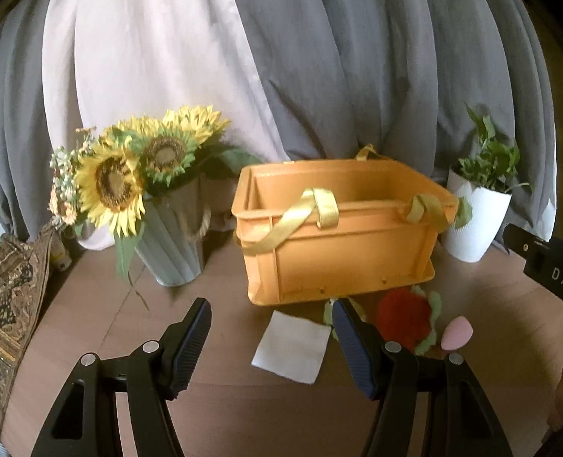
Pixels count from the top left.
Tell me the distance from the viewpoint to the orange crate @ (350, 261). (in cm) Maybe 28.1 cm.
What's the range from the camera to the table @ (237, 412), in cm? Depth: 17.6 cm.
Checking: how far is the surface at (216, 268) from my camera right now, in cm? Estimated at 37.7 cm.
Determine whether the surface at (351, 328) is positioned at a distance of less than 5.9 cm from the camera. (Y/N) N
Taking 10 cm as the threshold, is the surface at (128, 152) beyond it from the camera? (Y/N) Y
